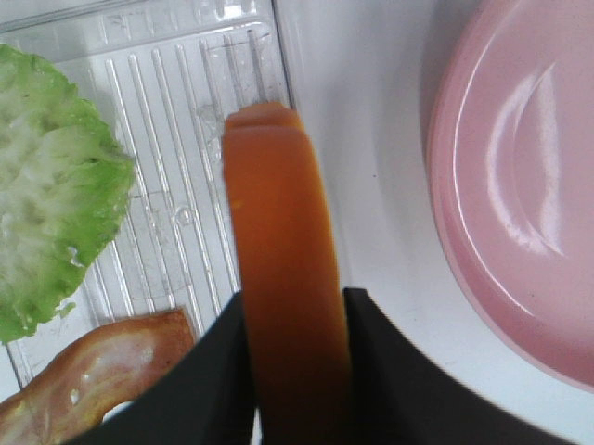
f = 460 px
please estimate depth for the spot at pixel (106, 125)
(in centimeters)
20.6 cm
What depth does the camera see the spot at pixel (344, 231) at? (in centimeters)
22.0 cm
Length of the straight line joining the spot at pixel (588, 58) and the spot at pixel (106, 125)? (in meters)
0.210 m
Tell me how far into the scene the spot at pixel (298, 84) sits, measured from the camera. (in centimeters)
20.7 cm
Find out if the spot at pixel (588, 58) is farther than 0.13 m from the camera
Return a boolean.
true
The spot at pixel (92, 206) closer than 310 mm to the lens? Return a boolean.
true
